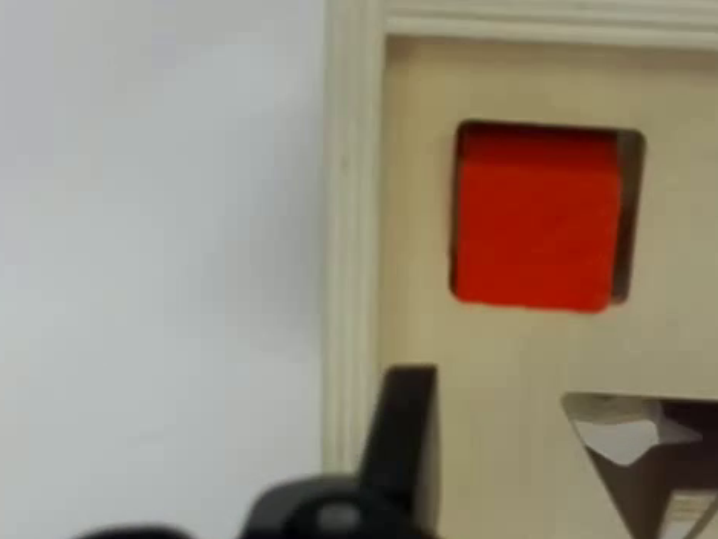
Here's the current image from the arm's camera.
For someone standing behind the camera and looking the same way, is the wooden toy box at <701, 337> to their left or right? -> Right
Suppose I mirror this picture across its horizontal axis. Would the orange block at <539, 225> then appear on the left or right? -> Right
